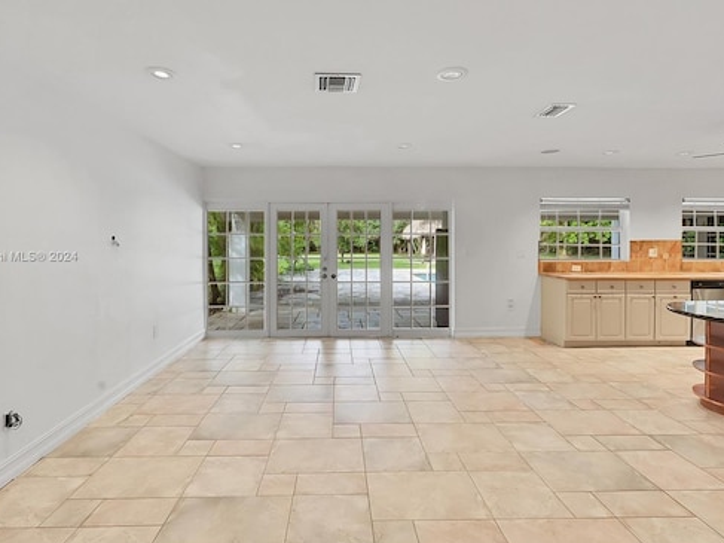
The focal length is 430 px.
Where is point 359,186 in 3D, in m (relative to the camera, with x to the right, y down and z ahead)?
(-0.04, -1.18, 6.00)

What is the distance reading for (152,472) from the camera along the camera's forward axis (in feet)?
8.46

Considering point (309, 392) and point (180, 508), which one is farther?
point (309, 392)

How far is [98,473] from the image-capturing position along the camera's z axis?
2571 millimetres

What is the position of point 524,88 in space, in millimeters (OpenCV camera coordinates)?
(1130, -1277, 2986)

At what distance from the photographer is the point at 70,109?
305 centimetres

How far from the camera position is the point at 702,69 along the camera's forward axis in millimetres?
2626

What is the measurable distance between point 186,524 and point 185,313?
3.60 m

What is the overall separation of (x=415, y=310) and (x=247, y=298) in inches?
93.7

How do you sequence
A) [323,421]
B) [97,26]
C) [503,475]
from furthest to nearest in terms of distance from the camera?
[323,421]
[503,475]
[97,26]

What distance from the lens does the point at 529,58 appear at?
250 centimetres

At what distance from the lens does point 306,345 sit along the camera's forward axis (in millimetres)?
5630

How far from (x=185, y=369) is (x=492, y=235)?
428 centimetres

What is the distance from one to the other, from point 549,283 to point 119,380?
5.19 m

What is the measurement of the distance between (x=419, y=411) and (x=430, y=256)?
3.02 metres

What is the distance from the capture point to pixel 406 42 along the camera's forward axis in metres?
2.29

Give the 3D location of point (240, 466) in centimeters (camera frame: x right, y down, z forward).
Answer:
(-73, 116, 264)

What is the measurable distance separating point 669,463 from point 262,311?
4.83 meters

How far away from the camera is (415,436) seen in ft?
9.93

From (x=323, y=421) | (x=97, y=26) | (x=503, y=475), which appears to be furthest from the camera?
(x=323, y=421)

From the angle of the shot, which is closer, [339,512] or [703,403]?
[339,512]

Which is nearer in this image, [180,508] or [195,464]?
[180,508]

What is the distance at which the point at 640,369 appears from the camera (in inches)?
182
